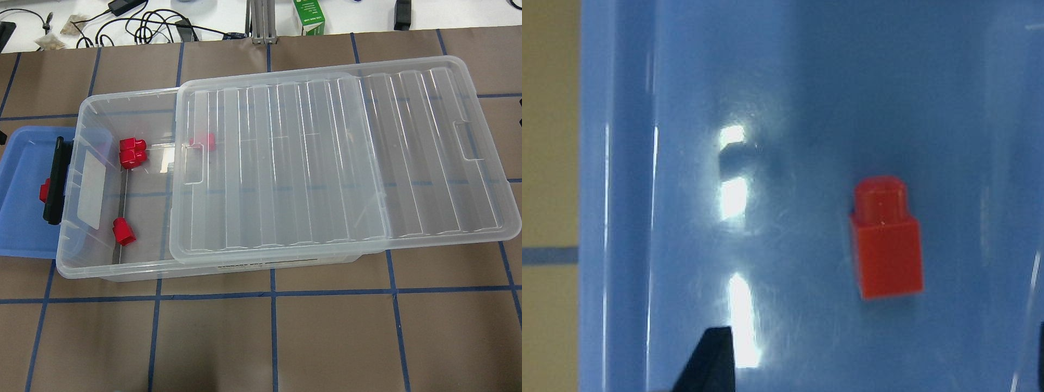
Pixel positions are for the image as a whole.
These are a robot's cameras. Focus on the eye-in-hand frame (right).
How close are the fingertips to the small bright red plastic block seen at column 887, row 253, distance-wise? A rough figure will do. 10 centimetres
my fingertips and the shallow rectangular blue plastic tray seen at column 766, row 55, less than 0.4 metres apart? yes
